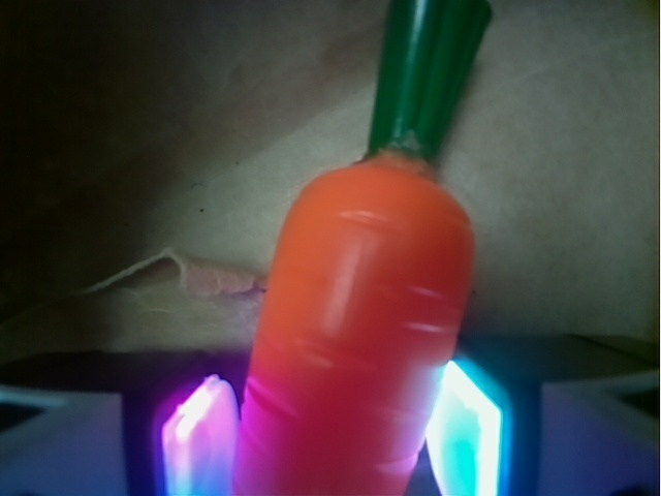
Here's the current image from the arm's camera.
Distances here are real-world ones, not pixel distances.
[request] Straight-line distance, the spot at pixel x=321, y=100 to the spot at pixel x=111, y=332? Answer in a sentence.
[reply] The real-world distance between the spot at pixel x=321, y=100 and the spot at pixel x=111, y=332 is approximately 7.6 centimetres.
[request] Estimate how far from the lens the spot at pixel x=520, y=74 is. Answer in a sentence.
[reply] The camera sees the spot at pixel x=520, y=74 at a depth of 7.2 centimetres.
[request] How far into the scene is the spot at pixel x=255, y=74, counting from the camera? Answer in a sentence.
[reply] The range from the camera to the spot at pixel x=255, y=74 is 7.7 centimetres.
[request] So how far away from us is the spot at pixel x=111, y=332 in this picture? Answer in a sentence.
[reply] The spot at pixel x=111, y=332 has a depth from the camera of 8.3 centimetres.
[request] What's the distance to the spot at pixel x=527, y=41 from the camera position? Answer in a sentence.
[reply] From where the picture was taken, the spot at pixel x=527, y=41 is about 7.2 centimetres away.
